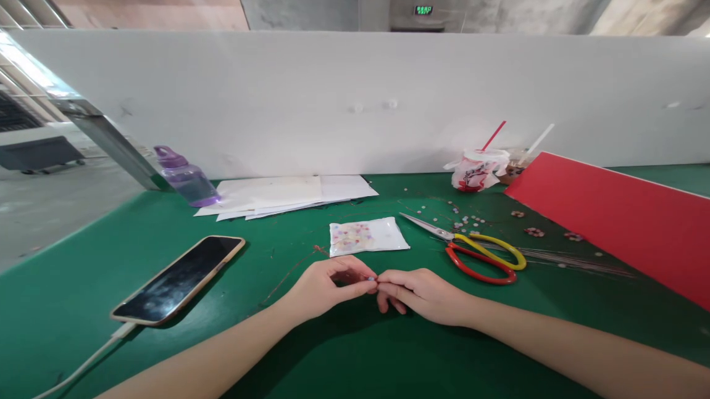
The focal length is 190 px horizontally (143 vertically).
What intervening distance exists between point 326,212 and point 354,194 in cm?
10.1

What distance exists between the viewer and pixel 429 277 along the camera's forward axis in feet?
0.739

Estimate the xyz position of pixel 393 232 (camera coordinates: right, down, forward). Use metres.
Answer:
(0.077, 0.086, 0.376)

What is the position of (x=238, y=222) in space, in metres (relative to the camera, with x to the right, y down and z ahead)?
(-0.250, 0.067, 0.427)

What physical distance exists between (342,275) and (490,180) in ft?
1.674

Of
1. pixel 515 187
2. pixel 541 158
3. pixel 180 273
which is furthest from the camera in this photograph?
pixel 515 187

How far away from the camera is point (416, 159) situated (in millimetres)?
586

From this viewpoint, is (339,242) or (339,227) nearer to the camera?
(339,242)

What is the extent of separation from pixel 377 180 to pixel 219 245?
17.09 inches

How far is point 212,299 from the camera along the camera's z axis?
0.276 m

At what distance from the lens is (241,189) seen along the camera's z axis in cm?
54.4

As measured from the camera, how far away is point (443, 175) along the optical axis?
0.617 m

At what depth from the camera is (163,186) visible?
1.890 feet

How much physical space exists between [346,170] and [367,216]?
265 mm

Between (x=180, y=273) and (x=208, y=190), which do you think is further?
(x=208, y=190)

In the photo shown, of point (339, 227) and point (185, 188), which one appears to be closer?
point (339, 227)

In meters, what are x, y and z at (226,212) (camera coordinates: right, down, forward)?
(-0.300, 0.039, 0.464)

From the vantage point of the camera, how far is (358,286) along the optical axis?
8.90 inches

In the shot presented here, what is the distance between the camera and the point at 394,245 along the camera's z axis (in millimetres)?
344

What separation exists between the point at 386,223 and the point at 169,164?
1.576 feet

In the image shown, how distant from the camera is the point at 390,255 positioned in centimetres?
33.1

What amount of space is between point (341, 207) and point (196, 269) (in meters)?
0.292

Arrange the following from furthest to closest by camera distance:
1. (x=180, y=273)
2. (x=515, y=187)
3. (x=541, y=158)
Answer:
(x=515, y=187), (x=541, y=158), (x=180, y=273)
